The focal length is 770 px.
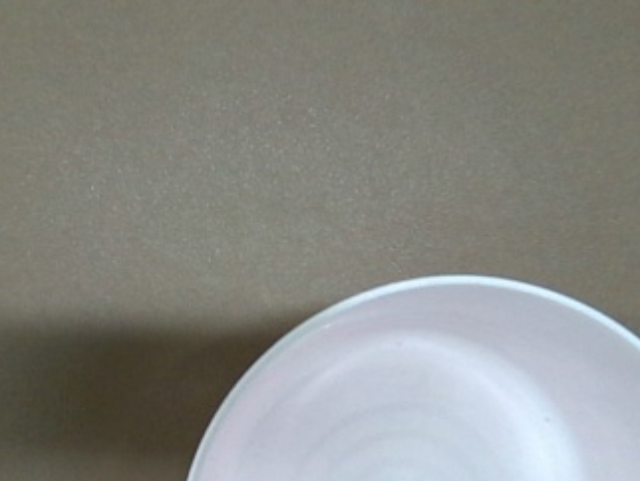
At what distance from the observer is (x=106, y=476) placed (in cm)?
18.1

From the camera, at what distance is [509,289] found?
0.508ft

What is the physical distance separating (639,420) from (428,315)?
1.99 inches

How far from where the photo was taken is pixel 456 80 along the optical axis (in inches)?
7.62

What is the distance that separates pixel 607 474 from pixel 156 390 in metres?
0.108

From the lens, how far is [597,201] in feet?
0.649

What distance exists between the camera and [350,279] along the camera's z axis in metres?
0.189

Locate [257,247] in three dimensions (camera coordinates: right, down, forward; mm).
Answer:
(-15, 2, 186)

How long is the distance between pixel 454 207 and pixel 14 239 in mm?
106

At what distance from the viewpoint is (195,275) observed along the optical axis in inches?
7.23

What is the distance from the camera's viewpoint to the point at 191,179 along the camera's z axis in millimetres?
184

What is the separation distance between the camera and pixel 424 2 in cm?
19.2

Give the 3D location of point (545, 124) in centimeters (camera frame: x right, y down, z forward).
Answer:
(5.5, -2.8, 19.6)

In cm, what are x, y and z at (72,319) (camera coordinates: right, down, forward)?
(-5.9, 1.9, 17.9)

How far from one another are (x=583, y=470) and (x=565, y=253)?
5.2 centimetres

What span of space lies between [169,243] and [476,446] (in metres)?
0.090

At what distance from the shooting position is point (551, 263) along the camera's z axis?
7.74 inches

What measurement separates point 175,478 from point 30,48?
0.360 ft
